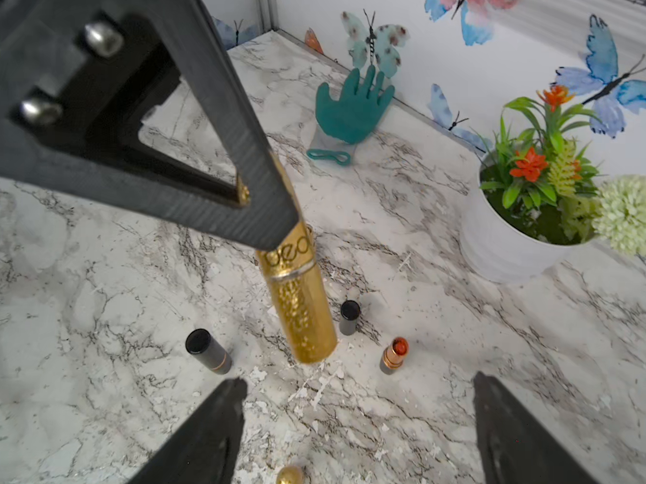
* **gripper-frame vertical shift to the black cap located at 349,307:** down 5.1 in
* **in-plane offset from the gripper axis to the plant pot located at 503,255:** right 6.1 in / down 3.8 in
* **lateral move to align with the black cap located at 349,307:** left 0.1 in
